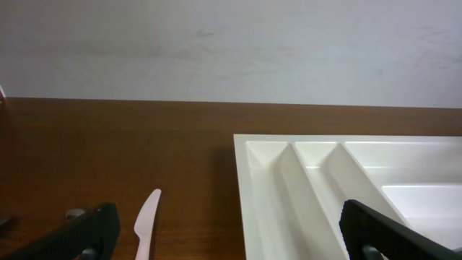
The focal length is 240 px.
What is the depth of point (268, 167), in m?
0.385
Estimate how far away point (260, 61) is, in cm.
57.4
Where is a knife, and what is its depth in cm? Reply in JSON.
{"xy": [145, 220], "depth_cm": 28.3}
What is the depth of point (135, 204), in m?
0.308
